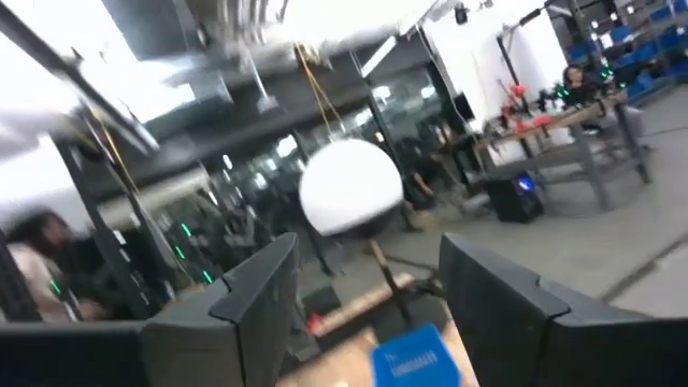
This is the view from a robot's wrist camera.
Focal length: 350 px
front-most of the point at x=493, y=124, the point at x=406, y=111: the point at x=493, y=124
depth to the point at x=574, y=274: 2.2 metres
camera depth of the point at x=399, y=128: 4.8 metres
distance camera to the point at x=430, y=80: 4.8 metres
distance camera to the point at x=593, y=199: 3.1 metres
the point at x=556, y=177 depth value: 3.3 metres
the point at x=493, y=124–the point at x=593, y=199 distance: 1.3 metres
